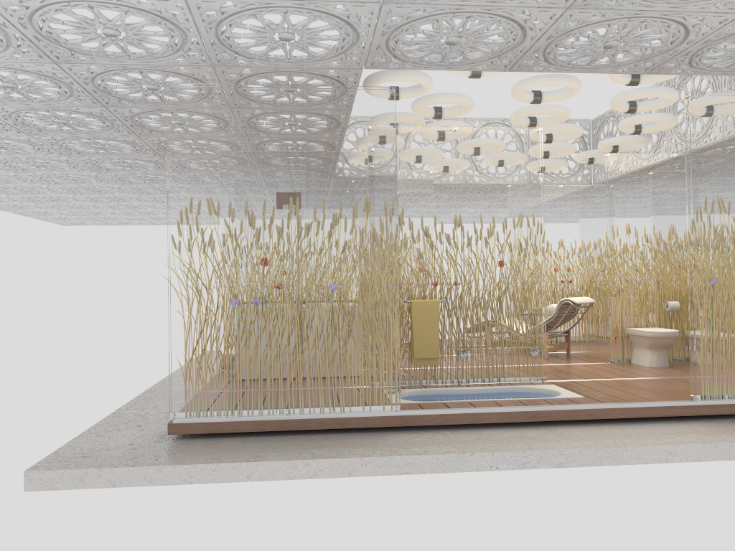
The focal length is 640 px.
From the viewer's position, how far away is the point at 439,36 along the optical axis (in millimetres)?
4594

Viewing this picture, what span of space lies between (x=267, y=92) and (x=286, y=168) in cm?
62

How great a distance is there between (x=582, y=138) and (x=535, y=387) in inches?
282

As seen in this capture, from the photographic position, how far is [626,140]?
30.0ft

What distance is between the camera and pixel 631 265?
7909mm

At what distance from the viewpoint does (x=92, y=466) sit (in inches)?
167

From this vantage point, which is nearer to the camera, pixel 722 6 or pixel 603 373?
pixel 722 6

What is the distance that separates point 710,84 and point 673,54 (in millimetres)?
4090

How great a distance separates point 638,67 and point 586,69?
43 cm

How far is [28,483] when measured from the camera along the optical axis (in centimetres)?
415

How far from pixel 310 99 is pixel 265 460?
2761mm

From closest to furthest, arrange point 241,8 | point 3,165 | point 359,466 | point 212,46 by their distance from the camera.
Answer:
point 241,8 < point 359,466 < point 212,46 < point 3,165

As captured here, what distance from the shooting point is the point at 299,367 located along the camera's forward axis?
5.01 metres

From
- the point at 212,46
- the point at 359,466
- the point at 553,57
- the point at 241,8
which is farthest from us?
the point at 553,57

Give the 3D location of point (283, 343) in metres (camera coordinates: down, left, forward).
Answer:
(0.53, 0.66, 5.00)

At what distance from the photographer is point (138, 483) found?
166 inches

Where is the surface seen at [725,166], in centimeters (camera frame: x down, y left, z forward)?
(-93, -303, 538)

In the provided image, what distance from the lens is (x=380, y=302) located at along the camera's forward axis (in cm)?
508

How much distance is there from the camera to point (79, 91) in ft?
18.9

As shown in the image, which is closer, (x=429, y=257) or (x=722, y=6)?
(x=722, y=6)

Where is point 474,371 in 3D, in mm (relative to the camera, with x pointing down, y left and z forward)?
(974, -1082, 6419)

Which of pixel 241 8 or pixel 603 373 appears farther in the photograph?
pixel 603 373

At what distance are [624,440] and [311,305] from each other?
2.58 m
